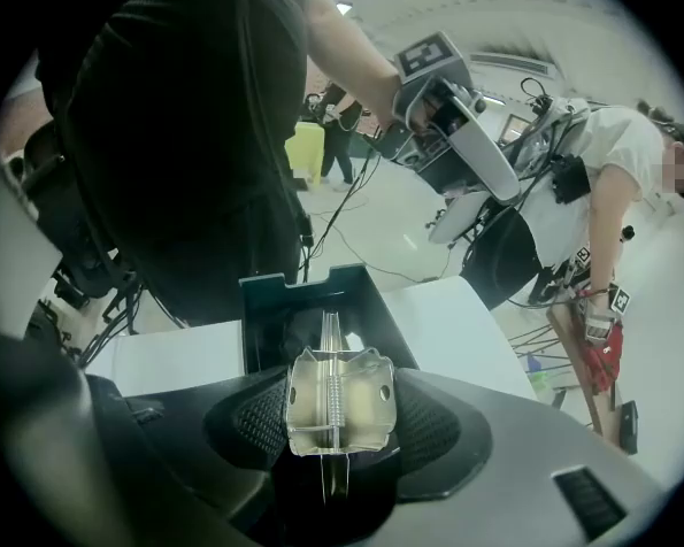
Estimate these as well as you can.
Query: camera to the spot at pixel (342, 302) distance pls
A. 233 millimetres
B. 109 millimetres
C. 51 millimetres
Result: A
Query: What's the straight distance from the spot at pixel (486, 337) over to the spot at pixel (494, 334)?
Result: 24 millimetres.
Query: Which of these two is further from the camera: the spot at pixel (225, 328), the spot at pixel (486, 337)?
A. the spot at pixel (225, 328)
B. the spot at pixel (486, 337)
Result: B
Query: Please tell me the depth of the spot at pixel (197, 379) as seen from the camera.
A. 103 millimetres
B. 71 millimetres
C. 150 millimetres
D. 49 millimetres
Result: C
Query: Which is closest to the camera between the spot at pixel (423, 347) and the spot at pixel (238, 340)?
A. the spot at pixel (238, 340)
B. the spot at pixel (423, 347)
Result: A
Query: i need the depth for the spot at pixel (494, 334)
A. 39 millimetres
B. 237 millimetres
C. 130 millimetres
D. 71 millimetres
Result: B
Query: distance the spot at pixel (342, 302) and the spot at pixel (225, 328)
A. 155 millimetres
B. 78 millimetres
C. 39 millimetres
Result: A
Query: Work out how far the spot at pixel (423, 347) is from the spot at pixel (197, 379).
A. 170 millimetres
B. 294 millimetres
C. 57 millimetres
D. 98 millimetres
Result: B
